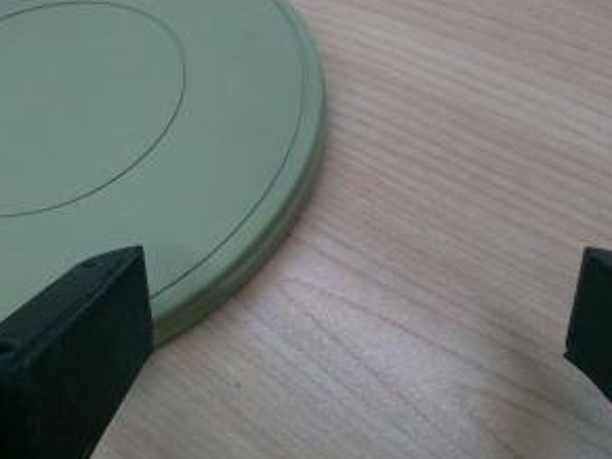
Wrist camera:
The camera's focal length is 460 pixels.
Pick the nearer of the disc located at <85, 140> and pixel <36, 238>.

Pixel <36, 238>.

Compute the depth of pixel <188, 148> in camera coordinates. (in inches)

5.0 in.

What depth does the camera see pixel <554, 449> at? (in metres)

0.097 m.

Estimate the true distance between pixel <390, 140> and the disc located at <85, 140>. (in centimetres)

8.7 cm.

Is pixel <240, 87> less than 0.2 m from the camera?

Yes.

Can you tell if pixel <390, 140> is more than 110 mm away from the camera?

Yes.

